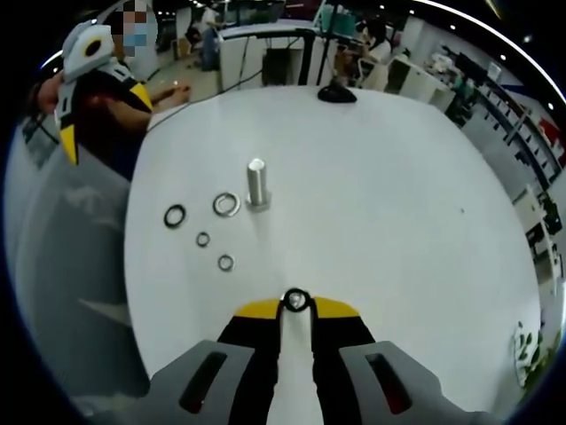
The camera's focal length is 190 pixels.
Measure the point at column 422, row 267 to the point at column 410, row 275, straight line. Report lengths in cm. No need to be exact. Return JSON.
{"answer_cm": 3}
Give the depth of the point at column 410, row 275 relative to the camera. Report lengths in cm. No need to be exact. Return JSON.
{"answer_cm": 20}
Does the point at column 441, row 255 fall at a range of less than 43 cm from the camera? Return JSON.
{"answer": true}
